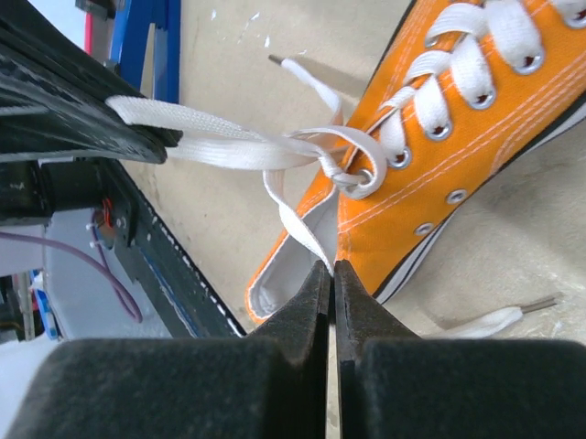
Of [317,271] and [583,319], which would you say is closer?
[317,271]

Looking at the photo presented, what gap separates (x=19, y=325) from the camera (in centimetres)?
159.9

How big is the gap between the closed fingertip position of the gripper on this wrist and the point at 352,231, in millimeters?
16

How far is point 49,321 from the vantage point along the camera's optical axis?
1220 mm

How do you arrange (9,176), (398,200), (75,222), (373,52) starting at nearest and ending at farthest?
(398,200)
(373,52)
(9,176)
(75,222)

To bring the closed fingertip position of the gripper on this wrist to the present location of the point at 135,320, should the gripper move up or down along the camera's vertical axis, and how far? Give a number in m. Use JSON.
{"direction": "down", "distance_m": 0.116}

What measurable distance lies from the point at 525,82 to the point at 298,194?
0.17m

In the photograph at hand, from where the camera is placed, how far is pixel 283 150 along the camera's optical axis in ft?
0.47

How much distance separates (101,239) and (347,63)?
0.51 metres

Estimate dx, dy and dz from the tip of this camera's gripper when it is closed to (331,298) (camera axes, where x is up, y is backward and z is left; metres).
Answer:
(-0.004, 0.041, 0.004)

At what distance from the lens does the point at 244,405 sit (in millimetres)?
31

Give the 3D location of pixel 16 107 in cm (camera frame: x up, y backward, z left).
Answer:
(3.5, -13.6, 8.7)

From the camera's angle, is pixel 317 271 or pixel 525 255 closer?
pixel 317 271

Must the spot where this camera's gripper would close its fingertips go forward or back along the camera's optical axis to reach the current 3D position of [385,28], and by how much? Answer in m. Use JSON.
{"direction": "forward", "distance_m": 0.052}

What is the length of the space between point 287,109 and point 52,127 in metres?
0.15

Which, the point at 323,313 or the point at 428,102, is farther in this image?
the point at 428,102

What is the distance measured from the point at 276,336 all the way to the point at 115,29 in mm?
352

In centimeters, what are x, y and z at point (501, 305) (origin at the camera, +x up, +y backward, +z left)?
(-4.0, -17.7, -9.8)

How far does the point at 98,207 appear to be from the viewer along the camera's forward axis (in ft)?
1.81

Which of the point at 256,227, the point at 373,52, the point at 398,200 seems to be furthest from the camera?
the point at 256,227

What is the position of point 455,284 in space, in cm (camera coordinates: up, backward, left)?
(-3.3, -19.4, -8.3)

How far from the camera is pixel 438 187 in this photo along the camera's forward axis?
0.14 meters

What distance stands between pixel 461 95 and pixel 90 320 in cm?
78.0

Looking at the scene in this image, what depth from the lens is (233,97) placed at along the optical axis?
31.5 centimetres

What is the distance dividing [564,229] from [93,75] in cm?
18.1

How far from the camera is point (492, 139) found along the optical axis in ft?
0.41

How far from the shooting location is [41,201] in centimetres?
48.8
